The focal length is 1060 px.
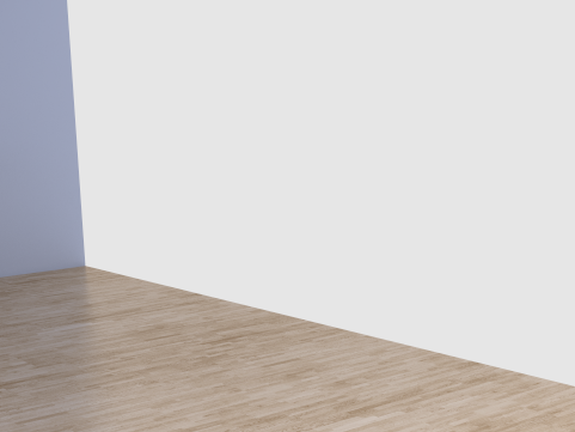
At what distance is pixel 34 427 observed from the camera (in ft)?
12.3

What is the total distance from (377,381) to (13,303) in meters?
2.63

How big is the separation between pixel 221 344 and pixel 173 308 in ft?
2.97

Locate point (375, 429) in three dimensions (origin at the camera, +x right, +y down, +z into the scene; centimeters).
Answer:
(30, 73, 359)

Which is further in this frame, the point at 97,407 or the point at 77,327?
the point at 77,327

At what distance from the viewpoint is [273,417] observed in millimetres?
3768

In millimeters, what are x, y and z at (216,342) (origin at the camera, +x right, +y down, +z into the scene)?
(-325, 588, 4915)

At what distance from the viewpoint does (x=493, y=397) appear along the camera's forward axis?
3887 millimetres

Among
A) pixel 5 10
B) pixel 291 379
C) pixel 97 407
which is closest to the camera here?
pixel 97 407

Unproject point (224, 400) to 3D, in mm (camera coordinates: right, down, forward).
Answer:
(-239, 696, 3995)

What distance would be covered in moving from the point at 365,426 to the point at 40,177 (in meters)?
3.96

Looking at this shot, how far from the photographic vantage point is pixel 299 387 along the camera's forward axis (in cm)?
413

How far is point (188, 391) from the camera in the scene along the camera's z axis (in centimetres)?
413

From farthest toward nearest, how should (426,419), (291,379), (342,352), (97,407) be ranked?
1. (342,352)
2. (291,379)
3. (97,407)
4. (426,419)

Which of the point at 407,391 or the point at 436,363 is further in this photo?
the point at 436,363

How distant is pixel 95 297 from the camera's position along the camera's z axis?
611 centimetres

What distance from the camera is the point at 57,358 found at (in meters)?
4.73

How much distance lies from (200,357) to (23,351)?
0.84 m

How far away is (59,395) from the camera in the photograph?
163 inches

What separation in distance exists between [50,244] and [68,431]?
3.49 metres

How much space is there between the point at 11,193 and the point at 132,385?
9.76 feet

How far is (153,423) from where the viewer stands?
3755 millimetres

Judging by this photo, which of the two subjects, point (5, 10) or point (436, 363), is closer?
point (436, 363)
